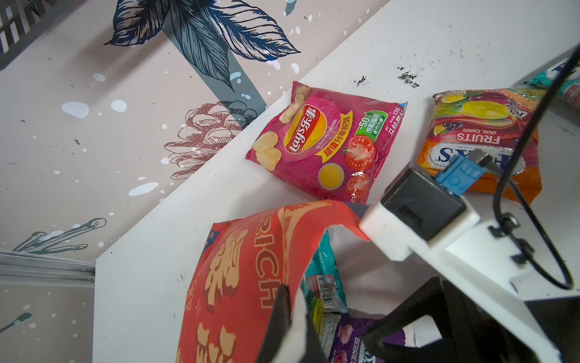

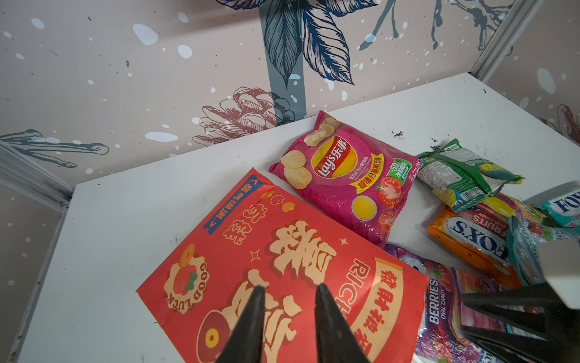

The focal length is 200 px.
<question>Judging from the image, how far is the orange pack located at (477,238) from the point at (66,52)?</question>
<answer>My estimate is 72.5 centimetres.</answer>
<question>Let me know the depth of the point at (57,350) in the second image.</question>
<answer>The camera is 30.9 centimetres from the point at (57,350) in the second image.</answer>
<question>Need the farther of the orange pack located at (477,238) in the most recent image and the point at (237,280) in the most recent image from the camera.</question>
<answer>That would be the orange pack located at (477,238) in the most recent image.</answer>
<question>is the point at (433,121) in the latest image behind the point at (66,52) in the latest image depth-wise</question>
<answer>yes</answer>
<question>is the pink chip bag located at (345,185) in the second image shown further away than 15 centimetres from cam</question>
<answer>yes</answer>
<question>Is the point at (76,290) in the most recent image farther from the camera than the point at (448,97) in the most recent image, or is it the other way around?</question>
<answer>The point at (448,97) in the most recent image lies farther out.</answer>
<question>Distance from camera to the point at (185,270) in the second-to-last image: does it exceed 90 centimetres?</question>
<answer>no</answer>
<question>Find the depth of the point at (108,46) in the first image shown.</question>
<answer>Maybe 33.9 centimetres.</answer>
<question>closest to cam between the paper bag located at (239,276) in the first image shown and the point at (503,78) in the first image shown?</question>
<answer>It's the paper bag located at (239,276) in the first image shown.</answer>
